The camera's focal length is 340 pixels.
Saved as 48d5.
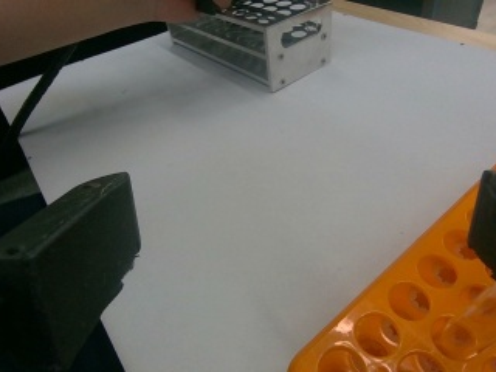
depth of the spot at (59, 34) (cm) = 33.2
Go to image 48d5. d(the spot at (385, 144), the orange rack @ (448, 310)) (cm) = 18.6
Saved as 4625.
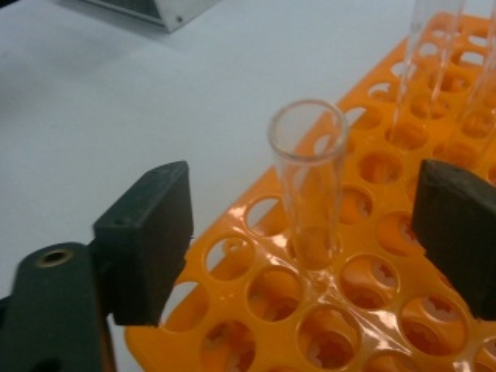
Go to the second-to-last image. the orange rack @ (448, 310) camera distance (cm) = 14.1
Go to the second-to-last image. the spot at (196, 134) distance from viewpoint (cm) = 35.5
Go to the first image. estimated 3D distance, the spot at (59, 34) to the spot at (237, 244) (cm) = 26.5
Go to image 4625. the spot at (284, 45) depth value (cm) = 30.0
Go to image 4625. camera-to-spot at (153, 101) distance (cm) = 28.8
